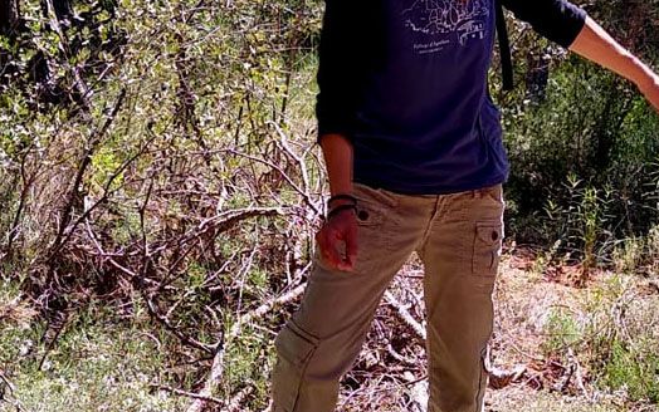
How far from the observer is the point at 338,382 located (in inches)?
90.3

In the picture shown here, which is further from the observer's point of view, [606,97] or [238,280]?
[606,97]

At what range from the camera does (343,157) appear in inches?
82.8

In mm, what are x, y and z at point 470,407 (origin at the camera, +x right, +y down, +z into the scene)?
(361, 514, 2467)

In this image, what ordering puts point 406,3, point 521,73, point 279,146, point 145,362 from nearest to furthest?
point 406,3
point 145,362
point 279,146
point 521,73

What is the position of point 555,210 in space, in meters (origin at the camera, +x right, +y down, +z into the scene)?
(1.29, 0.02, 5.49)

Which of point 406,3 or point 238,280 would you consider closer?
point 406,3

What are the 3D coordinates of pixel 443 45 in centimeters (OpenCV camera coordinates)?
(26, -36, 218)

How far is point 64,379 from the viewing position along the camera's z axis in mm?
3097

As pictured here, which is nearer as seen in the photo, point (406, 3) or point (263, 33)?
point (406, 3)

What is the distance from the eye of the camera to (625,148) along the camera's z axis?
600cm

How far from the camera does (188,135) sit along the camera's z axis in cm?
374

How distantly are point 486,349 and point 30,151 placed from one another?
210 cm

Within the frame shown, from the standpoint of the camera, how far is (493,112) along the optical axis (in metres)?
2.38

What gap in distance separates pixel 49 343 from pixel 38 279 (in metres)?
0.46

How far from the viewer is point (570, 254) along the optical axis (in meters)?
5.20

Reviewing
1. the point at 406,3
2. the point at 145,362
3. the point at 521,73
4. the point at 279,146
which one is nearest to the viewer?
the point at 406,3

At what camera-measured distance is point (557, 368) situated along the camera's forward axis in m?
3.81

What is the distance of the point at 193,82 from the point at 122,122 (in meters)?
0.30

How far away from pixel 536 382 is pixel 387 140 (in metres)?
1.83

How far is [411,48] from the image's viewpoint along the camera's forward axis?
2.15m

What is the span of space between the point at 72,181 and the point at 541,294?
2166mm

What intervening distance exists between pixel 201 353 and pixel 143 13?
1210mm
